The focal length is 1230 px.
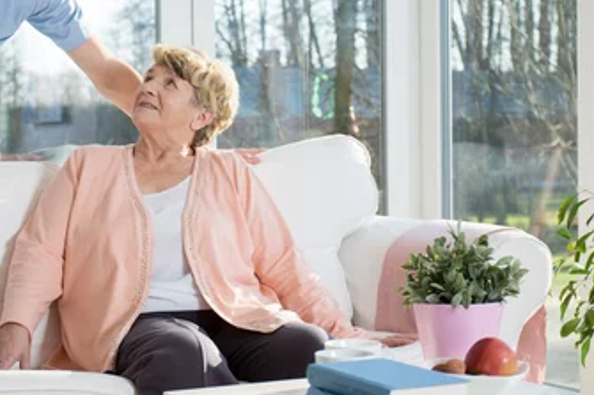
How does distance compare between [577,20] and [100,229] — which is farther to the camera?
[577,20]

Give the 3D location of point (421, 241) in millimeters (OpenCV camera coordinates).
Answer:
(300, 107, 2998)

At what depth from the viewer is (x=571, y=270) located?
3220 millimetres

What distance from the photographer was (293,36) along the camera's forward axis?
4.30 metres

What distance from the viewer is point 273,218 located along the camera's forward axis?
296cm

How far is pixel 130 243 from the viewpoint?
2.76 m

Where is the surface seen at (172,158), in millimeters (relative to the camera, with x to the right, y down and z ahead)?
(-298, -94, 2942)

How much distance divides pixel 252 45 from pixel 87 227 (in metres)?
1.57

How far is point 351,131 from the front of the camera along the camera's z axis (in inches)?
175

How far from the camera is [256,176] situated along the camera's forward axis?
304 cm

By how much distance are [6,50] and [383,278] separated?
55.8 inches

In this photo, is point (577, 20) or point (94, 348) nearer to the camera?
point (94, 348)

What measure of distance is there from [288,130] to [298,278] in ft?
4.77

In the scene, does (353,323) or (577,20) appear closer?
(353,323)

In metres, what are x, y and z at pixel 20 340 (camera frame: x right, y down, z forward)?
(-0.59, 0.31, 2.62)

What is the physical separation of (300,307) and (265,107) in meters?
1.48

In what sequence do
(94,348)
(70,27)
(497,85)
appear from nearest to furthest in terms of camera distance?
(94,348), (70,27), (497,85)

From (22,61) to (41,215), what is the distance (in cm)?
103

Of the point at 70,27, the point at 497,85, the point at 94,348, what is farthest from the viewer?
the point at 497,85

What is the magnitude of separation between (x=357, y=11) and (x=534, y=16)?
70 centimetres

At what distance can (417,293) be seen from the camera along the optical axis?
83.6 inches

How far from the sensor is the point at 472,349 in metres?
1.99

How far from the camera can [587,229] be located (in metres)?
3.77
